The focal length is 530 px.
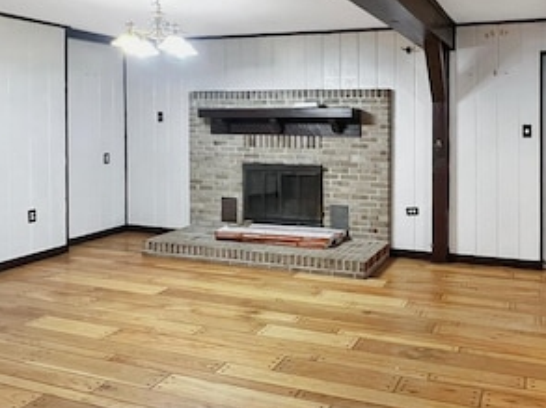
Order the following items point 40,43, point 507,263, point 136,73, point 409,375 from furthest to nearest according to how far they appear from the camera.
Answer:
1. point 136,73
2. point 40,43
3. point 507,263
4. point 409,375

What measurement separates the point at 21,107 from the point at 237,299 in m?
2.98

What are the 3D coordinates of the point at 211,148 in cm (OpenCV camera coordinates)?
(-66, -67, 637)

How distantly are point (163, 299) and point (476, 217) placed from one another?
2.93 m

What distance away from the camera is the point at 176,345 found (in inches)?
140

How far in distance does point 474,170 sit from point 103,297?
3.46m

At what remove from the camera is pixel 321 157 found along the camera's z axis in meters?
5.69

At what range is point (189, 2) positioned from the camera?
4.27 metres

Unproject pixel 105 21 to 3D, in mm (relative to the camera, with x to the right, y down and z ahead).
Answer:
(-1554, -1775, 5362)

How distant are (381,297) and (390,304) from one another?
7.4 inches

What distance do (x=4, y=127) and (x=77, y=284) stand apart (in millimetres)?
1691

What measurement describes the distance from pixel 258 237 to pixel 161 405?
116 inches

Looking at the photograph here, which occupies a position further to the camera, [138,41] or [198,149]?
[198,149]

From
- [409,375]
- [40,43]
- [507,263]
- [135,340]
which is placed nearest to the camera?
[409,375]

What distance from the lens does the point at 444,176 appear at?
16.4 feet

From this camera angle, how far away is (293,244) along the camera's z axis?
5425 mm

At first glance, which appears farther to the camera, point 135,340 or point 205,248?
point 205,248

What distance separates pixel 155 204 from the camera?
6.99 metres

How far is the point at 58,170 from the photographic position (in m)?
6.09

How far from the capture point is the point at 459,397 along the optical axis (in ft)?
8.58

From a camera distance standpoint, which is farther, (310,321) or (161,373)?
(310,321)

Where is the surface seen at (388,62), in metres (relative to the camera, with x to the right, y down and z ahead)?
(1.21, -1.47, 5.25)

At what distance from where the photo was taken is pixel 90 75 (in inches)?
260
